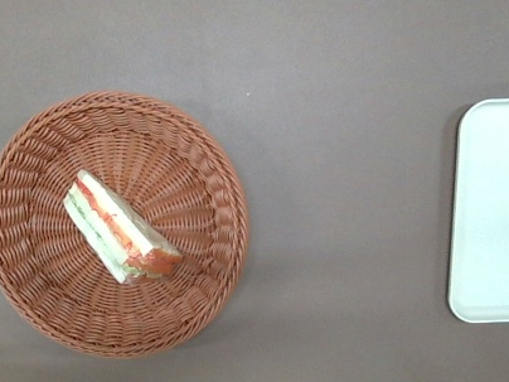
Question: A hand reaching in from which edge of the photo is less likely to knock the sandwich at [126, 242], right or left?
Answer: right

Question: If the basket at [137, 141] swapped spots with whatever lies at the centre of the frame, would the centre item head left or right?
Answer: left

